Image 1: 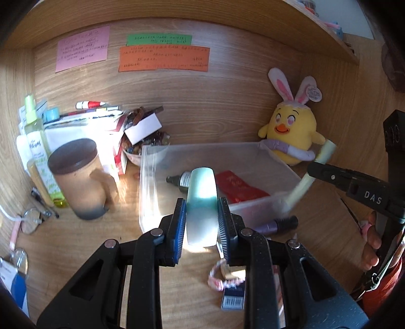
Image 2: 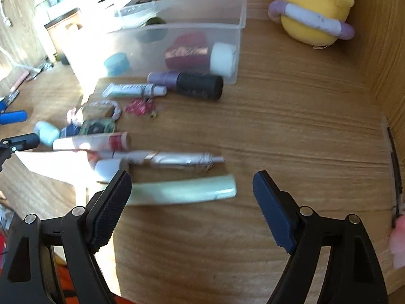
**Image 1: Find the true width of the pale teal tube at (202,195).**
about 2.3cm

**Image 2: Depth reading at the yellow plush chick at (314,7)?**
about 18.6cm

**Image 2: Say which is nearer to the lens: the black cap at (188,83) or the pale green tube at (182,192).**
the pale green tube

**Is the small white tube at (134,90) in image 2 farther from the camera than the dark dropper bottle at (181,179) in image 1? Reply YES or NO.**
NO

